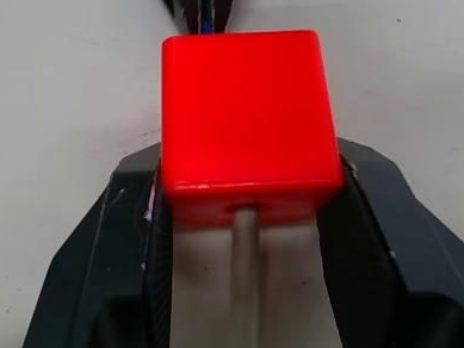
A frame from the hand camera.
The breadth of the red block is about 2.8 cm.
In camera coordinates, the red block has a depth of 7.7 cm.
